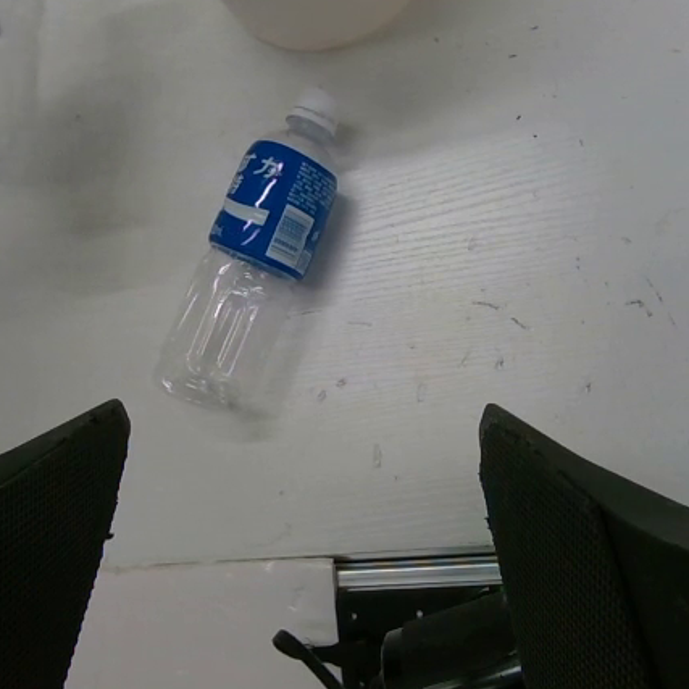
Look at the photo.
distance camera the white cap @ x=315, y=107 about 38.7 cm
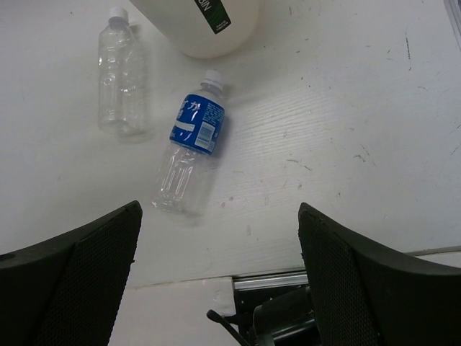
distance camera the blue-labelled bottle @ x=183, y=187 about 43.4 cm
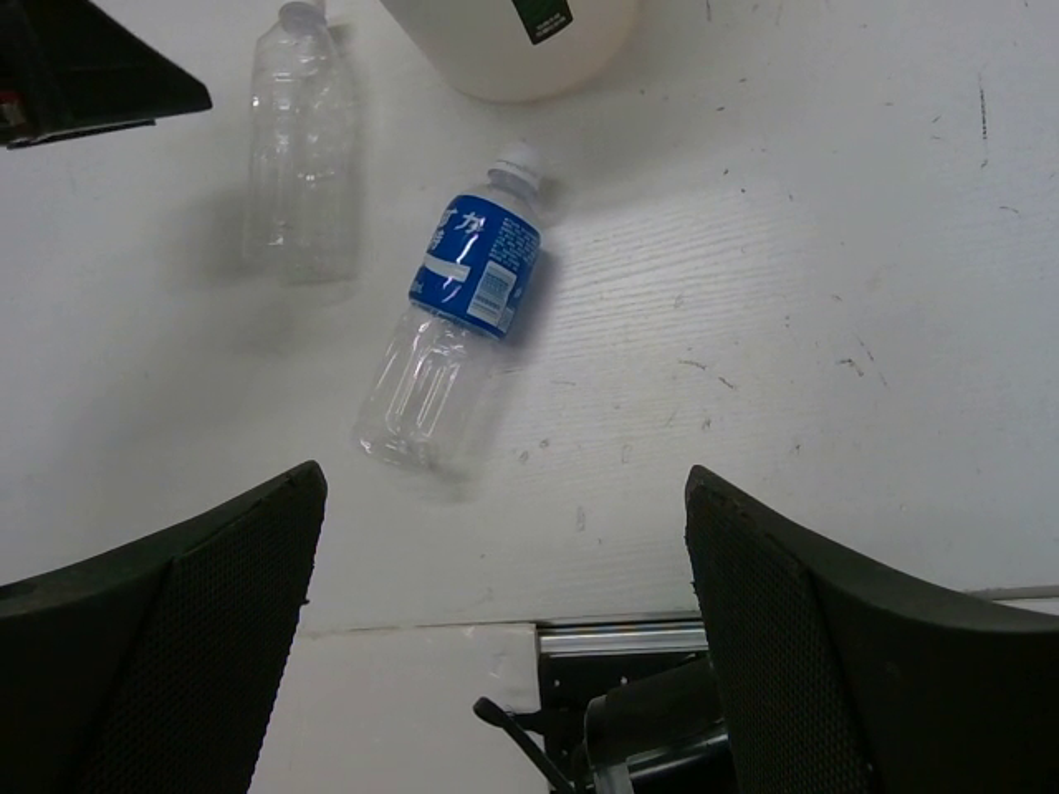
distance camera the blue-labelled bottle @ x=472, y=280 about 36.8 cm
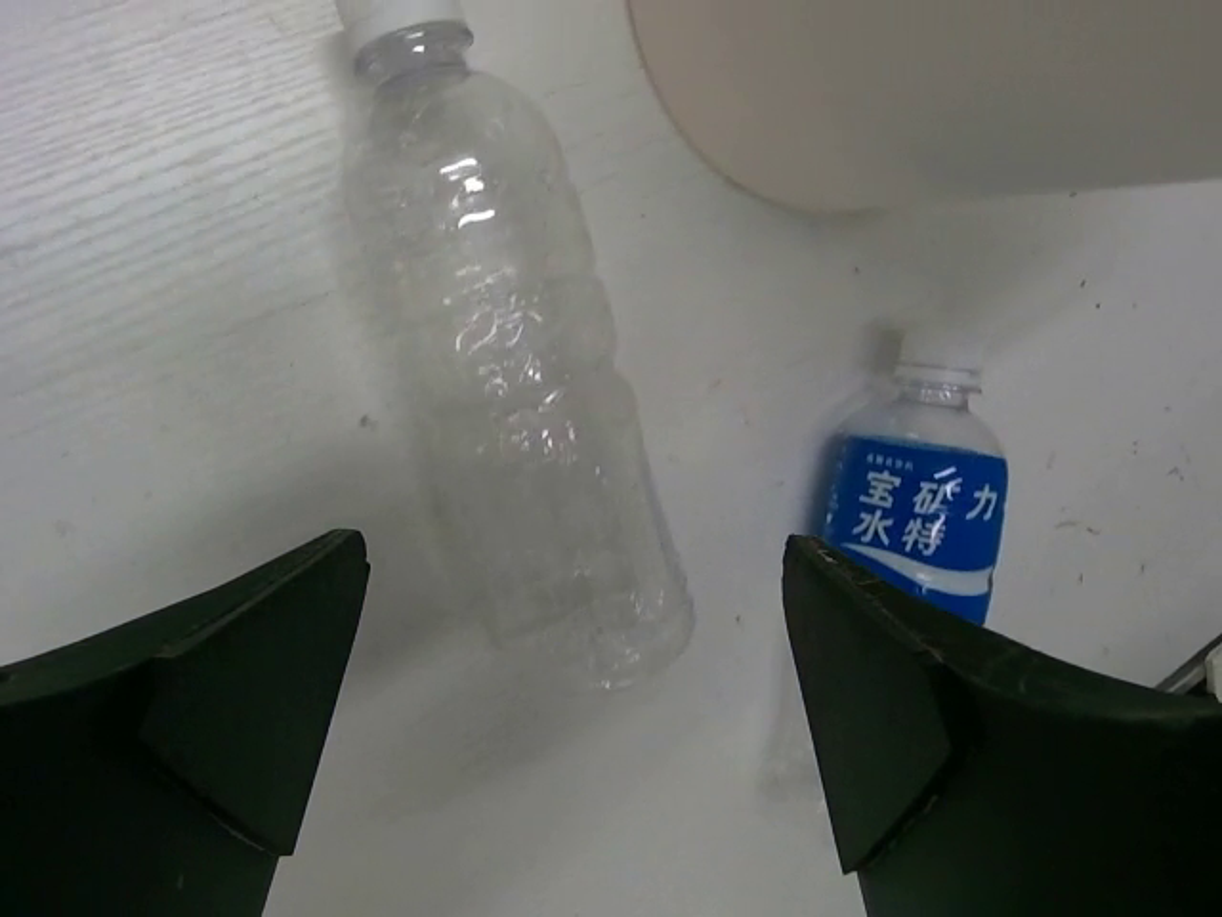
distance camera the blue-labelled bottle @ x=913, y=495 about 27.0 cm
